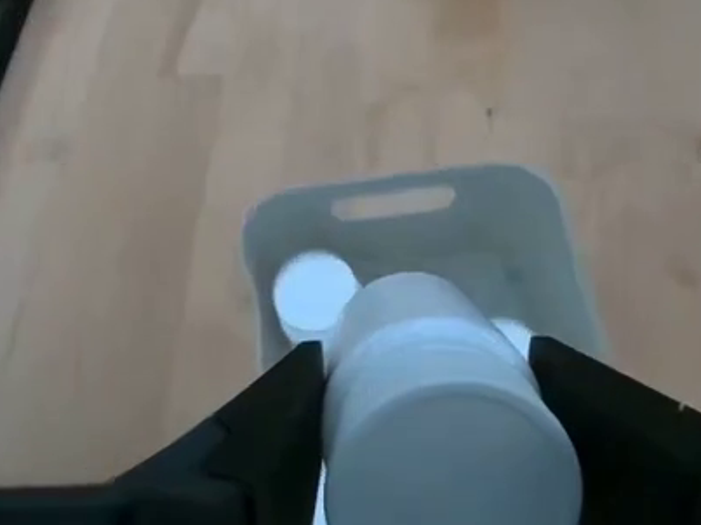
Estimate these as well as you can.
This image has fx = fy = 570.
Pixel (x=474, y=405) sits seventy-one millimetres from the camera.
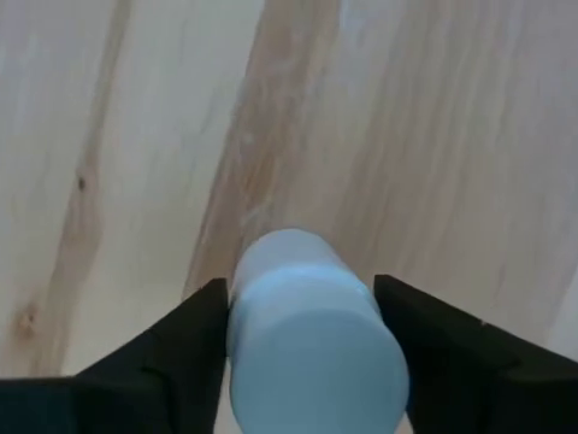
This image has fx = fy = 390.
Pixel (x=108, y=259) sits one hundred fifty millimetres from the camera.
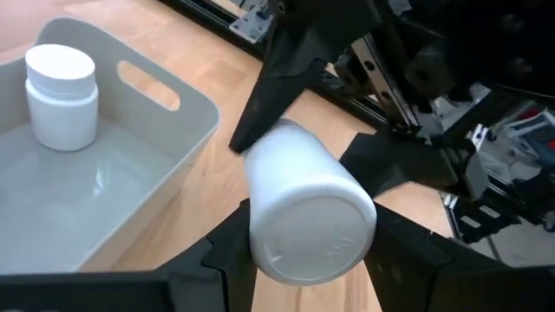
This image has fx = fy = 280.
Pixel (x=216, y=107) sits two hundred sixteen millimetres from the camera.
